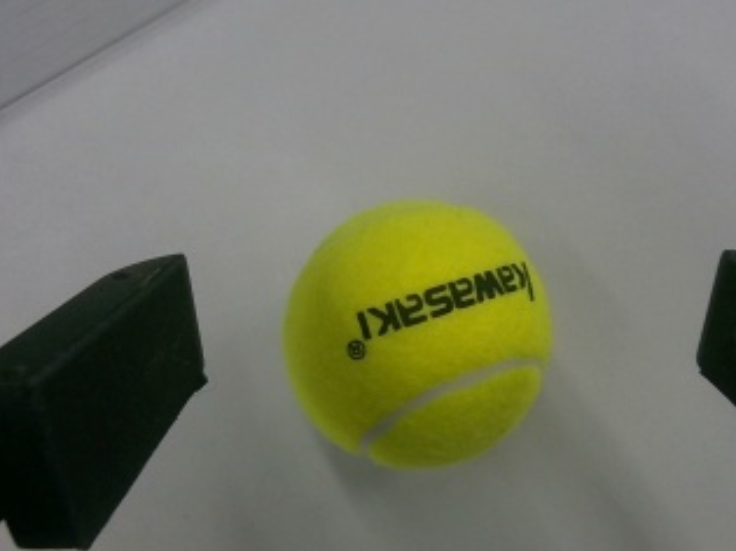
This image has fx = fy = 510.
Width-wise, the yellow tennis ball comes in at 6.1 cm.
